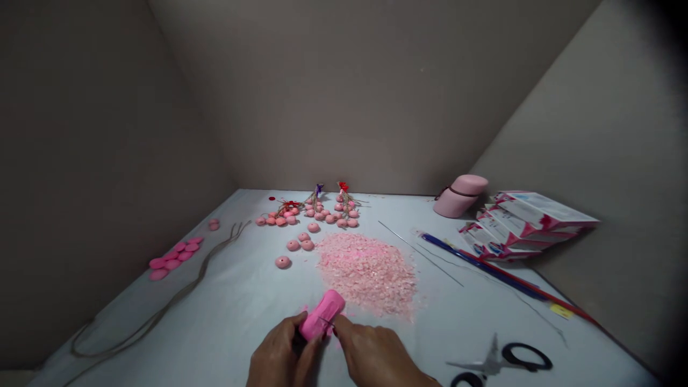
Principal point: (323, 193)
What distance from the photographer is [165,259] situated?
1.175 ft

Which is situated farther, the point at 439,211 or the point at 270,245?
the point at 439,211

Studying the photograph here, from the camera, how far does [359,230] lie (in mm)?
448

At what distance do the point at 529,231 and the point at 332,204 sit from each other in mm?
429

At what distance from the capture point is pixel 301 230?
1.483 feet

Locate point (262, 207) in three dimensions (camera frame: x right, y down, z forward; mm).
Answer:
(-193, 60, 530)

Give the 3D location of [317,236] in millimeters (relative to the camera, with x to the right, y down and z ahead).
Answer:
(-15, 147, 428)

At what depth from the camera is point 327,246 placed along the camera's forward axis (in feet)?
1.284

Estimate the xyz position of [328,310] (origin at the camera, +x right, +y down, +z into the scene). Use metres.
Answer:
(0.008, 0.244, 0.262)

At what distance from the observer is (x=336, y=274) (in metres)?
0.329

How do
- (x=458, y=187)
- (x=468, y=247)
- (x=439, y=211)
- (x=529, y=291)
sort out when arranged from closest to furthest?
1. (x=529, y=291)
2. (x=468, y=247)
3. (x=458, y=187)
4. (x=439, y=211)

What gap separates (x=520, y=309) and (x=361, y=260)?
28.3 cm

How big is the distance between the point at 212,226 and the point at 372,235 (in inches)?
16.79

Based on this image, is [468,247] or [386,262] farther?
[468,247]

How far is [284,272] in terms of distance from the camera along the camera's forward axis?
13.35 inches

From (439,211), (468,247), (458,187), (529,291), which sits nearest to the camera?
(529,291)

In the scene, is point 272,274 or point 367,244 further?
point 367,244

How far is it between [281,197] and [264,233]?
0.197 meters

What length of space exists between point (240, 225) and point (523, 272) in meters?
0.670

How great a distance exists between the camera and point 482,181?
1.418 feet

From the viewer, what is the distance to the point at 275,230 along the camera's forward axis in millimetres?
448

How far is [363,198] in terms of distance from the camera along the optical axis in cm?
59.2

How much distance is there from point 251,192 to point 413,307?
596 millimetres
